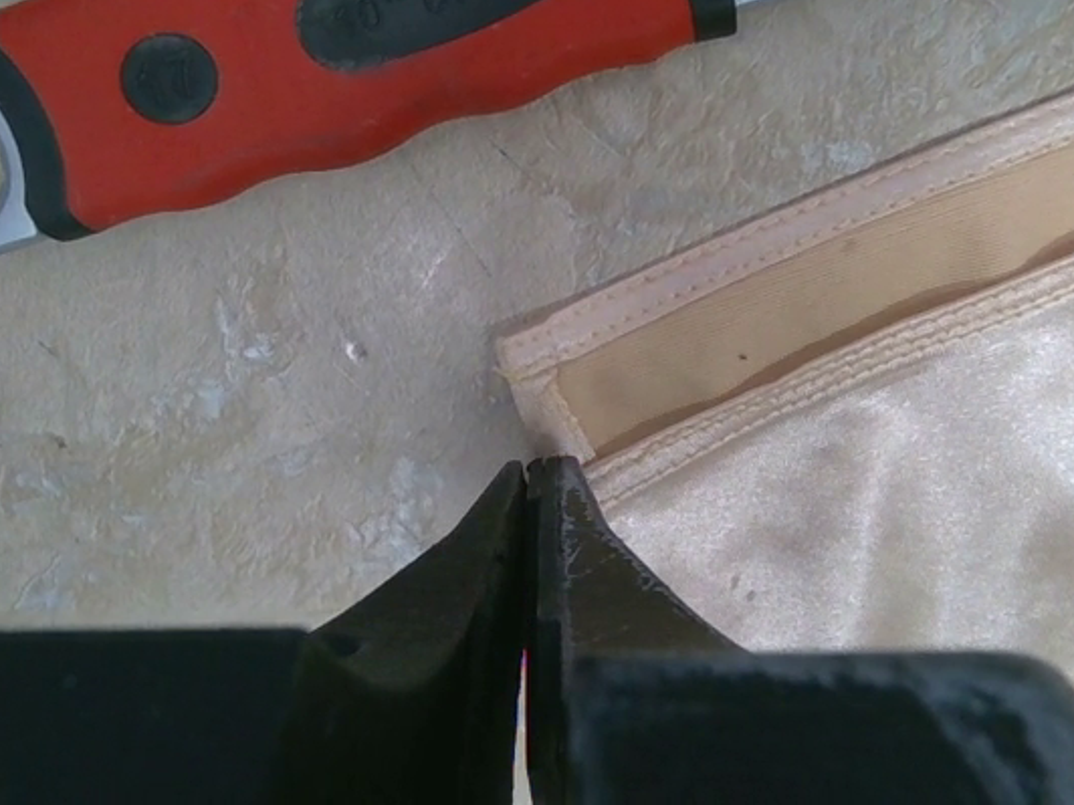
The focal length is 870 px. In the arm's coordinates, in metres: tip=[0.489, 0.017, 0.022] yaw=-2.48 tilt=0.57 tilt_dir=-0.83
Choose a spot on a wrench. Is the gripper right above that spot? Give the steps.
Wrench: at (394, 7)
Spot straight below the gripper: (545, 463)
Offset right in the image ≈ -0.018 m
Offset up in the image ≈ 0.075 m
Image right, in the arm's axes = (cos(yaw), sin(yaw)) = (cos(-2.48), sin(-2.48)) = (-0.789, -0.614)
Image up, in the arm's axes = (-sin(yaw), cos(yaw)) = (0.614, -0.789)
Move = offset right × image right + offset up × image up = -0.018 × (-0.789, -0.614) + 0.075 × (0.614, -0.789) = (0.060, -0.048) m
New position = tip + move = (0.489, 0.017) + (0.060, -0.048) = (0.549, -0.031) m
Distance to move = √(0.060² + (-0.048)²) = 0.077 m
Lined up (within 0.02 m)? 0.077 ≥ 0.02, so no
